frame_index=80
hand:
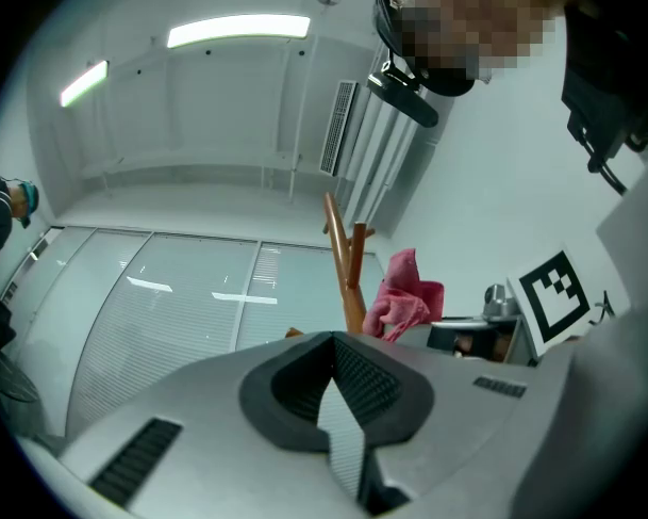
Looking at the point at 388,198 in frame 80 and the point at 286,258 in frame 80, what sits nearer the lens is the point at 286,258 in frame 80.
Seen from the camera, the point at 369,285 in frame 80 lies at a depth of 117.5 cm.
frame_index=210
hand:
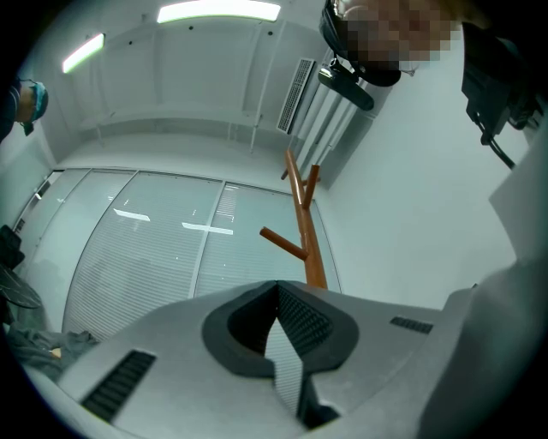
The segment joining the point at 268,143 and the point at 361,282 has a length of 211.4 cm.
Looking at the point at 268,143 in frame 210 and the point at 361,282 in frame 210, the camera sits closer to the point at 361,282 in frame 210.
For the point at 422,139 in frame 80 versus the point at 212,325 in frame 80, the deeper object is the point at 422,139 in frame 80.
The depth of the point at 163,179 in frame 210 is 97.3 cm.
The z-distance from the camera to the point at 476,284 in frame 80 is 72.9 cm.
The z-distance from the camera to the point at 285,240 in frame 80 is 129.5 cm.
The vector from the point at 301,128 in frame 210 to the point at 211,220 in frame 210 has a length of 134.1 cm.
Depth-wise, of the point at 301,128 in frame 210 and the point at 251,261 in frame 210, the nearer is the point at 251,261 in frame 210.
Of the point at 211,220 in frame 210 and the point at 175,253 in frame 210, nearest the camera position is the point at 175,253 in frame 210.
